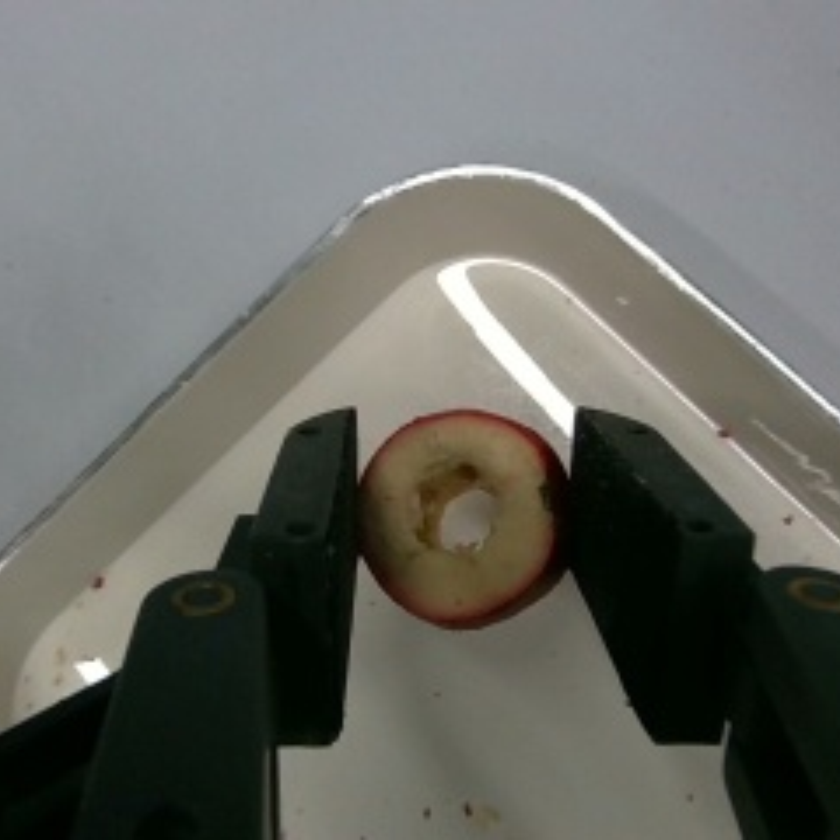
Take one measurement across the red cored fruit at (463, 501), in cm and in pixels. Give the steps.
True size ≈ 2.6 cm
Endpoints: (463, 411), (463, 628)
Size in pixels = 628 − 411 = 217 px
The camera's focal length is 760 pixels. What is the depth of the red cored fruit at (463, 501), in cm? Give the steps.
Distance = focal length × true size / size in pixels = 760 × 2.6 / 217 = 9.1 cm
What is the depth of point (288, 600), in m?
0.071
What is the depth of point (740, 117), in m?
0.132
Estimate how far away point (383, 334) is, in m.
0.138
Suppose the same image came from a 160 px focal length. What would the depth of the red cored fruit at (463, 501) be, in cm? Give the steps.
Distance = focal length × true size / size in pixels = 160 × 2.6 / 217 = 1.9 cm
